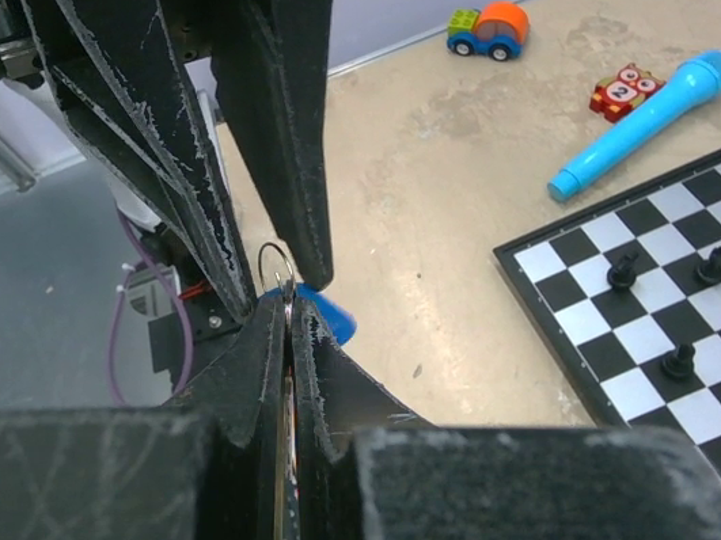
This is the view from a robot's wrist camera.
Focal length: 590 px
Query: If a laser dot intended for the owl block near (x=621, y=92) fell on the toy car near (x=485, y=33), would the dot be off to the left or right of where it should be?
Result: left
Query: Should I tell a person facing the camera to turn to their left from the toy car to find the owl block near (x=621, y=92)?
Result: yes
